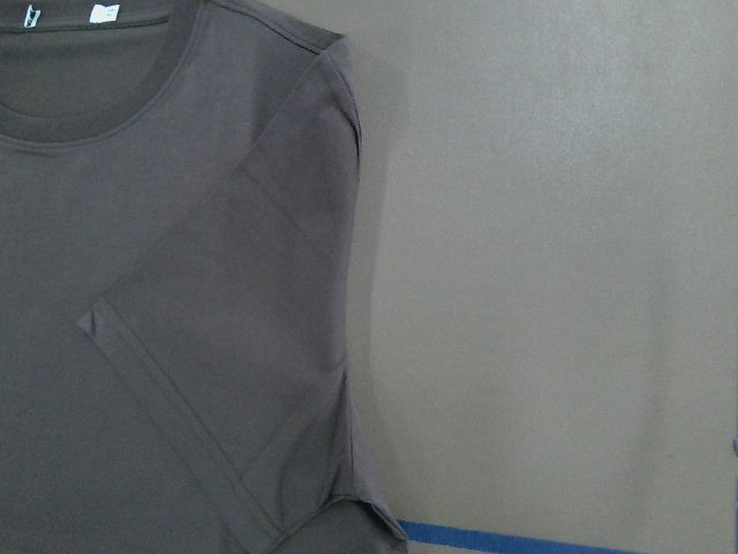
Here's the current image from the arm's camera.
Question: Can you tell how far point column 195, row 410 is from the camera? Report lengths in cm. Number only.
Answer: 30.2

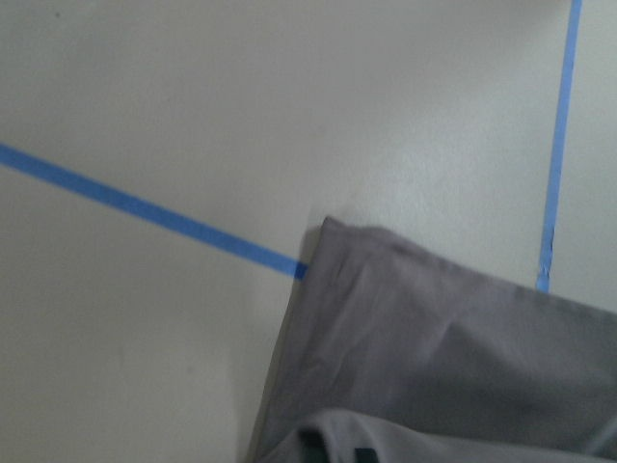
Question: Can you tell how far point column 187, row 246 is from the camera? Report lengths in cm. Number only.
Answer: 24.3

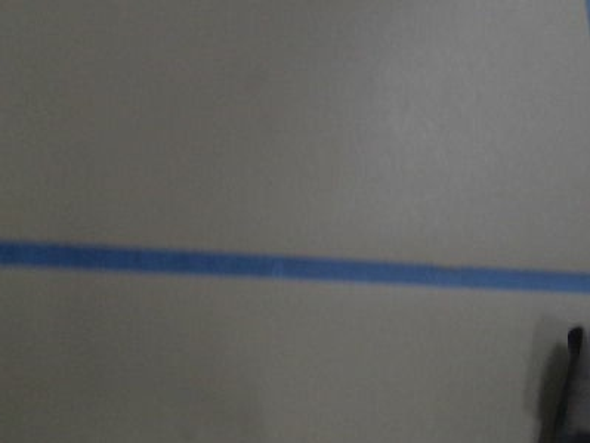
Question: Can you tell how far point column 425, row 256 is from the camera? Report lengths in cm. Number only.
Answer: 28.8

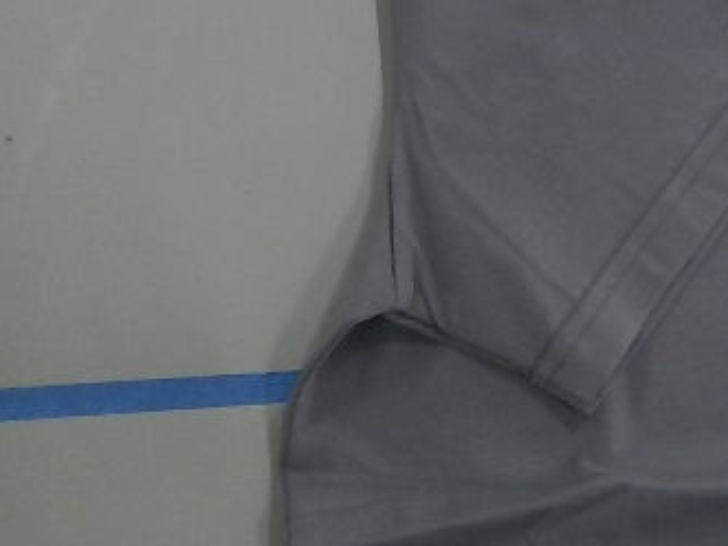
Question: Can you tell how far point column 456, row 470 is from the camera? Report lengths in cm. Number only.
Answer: 32.6

